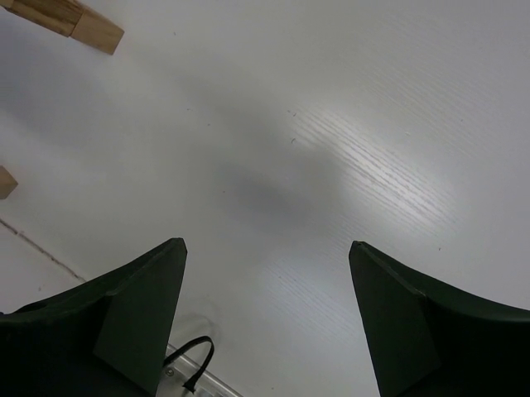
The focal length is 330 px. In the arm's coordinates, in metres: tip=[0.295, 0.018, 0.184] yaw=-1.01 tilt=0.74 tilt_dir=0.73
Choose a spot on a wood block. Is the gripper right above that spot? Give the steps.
Wood block: at (94, 31)
Going straight down, the gripper lands at: (296, 198)
Error right in the image ≈ -0.193 m
Error up in the image ≈ 0.166 m
Image right, in the arm's axes = (cos(yaw), sin(yaw)) = (cos(-1.01), sin(-1.01)) = (0.532, -0.847)
Image up, in the arm's axes = (-sin(yaw), cos(yaw)) = (0.847, 0.532)
Move = error right × image right + error up × image up = -0.193 × (0.532, -0.847) + 0.166 × (0.847, 0.532) = (0.038, 0.252) m
Target = tip + move = (0.295, 0.018) + (0.038, 0.252) = (0.333, 0.270) m
Length of the move = √(0.038² + 0.252²) = 0.255 m
Lined up (within 0.02 m)? 0.255 ≥ 0.02, so no
